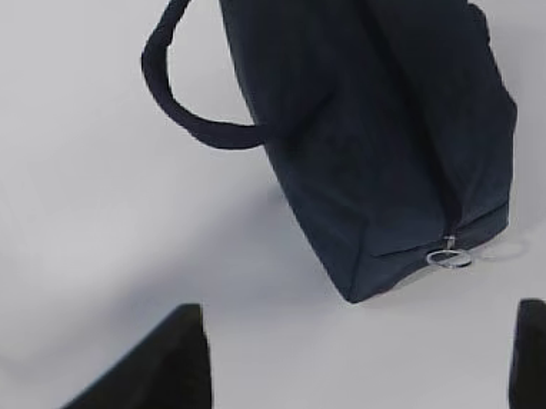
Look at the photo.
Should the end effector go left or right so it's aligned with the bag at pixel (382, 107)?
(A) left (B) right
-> (B) right
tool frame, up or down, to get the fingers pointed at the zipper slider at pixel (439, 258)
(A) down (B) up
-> (A) down
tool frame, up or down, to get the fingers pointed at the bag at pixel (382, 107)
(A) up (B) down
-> (B) down
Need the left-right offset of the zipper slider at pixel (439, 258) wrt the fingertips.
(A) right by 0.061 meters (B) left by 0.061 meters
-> (A) right by 0.061 meters
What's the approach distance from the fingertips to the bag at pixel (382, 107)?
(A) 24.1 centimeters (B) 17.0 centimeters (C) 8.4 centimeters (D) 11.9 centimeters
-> (A) 24.1 centimeters
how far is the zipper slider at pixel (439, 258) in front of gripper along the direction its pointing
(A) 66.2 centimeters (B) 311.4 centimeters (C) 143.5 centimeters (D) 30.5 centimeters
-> (D) 30.5 centimeters
